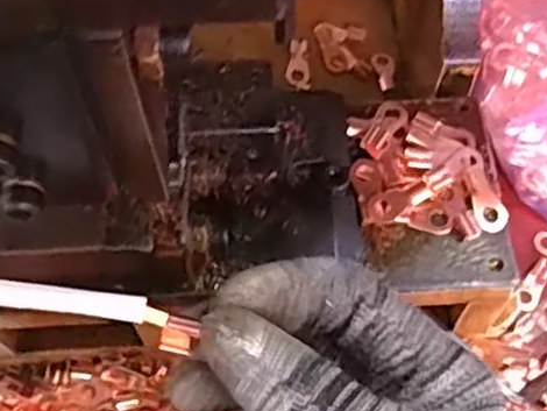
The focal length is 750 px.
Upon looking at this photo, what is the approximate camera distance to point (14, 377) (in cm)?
31.1

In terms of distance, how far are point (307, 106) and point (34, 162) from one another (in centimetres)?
13.0

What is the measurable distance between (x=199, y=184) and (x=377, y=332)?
7.9 centimetres

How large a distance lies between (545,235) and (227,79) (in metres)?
0.172

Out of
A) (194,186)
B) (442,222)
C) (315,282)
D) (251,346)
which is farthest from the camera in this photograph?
(442,222)

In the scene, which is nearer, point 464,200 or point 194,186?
point 194,186

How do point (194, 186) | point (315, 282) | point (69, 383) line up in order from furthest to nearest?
1. point (69, 383)
2. point (194, 186)
3. point (315, 282)

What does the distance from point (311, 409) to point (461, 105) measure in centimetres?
16.2

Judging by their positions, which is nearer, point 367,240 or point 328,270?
point 328,270

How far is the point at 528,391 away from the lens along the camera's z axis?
30.2 centimetres

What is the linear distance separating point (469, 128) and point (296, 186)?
2.97 inches

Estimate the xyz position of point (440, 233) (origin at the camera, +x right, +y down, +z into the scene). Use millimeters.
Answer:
(61, 10, 271)

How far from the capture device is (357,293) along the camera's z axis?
0.682 ft

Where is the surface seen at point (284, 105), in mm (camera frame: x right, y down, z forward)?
(4, -38, 284)

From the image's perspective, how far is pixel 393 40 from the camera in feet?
1.235

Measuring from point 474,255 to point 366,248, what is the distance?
0.039 m

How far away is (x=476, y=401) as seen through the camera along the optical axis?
20.1 centimetres

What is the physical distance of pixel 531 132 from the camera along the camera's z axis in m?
0.342

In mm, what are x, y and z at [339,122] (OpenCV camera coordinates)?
(25, -32, 287)

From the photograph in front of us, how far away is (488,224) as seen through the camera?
27.1 cm

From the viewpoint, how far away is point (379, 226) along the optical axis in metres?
0.270

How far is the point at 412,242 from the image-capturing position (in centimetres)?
26.9

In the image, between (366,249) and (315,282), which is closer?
(315,282)
